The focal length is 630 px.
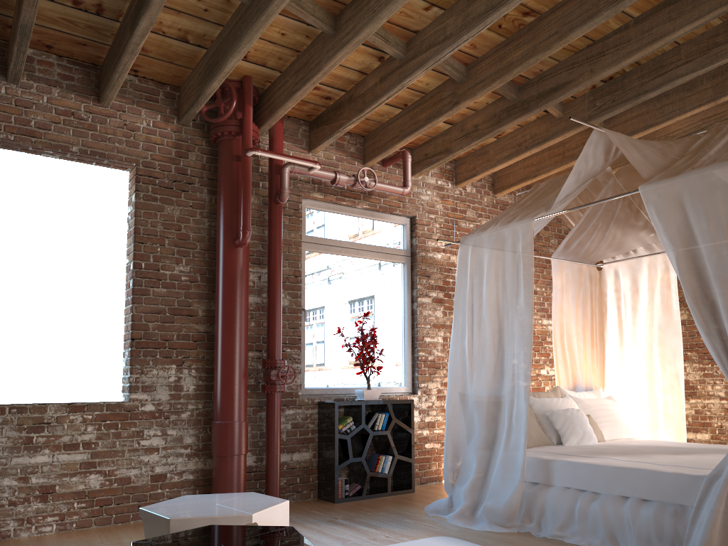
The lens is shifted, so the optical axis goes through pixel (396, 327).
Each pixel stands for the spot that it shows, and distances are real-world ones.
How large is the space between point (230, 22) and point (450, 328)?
3539mm

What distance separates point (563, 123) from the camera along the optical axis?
18.3 feet

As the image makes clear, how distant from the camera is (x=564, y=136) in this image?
18.4 feet

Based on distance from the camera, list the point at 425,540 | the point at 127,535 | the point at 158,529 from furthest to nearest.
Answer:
the point at 127,535 → the point at 425,540 → the point at 158,529

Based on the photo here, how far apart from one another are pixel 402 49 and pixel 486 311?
198cm

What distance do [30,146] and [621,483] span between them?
14.9 ft

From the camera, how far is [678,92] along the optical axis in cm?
533

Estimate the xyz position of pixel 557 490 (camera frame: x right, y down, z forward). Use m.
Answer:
(1.05, 1.05, 4.04)

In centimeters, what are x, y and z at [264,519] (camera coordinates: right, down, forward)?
(-52, 77, 252)

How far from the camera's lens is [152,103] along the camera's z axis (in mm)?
4902

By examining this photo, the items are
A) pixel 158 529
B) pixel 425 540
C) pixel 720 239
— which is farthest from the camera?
pixel 425 540

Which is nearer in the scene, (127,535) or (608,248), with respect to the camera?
(127,535)

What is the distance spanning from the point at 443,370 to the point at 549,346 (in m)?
1.69

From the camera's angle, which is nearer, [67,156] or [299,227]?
[67,156]

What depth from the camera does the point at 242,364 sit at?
15.9 ft

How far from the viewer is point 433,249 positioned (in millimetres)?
6469

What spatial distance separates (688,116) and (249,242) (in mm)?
3821

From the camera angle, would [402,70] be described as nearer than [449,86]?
Yes

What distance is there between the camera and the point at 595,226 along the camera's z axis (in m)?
5.35

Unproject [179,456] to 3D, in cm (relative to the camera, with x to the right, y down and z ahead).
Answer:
(-165, 99, 480)

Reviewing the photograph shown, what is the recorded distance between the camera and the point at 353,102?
510 cm

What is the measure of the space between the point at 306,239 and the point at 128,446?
2298mm

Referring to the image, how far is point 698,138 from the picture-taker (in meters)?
4.16
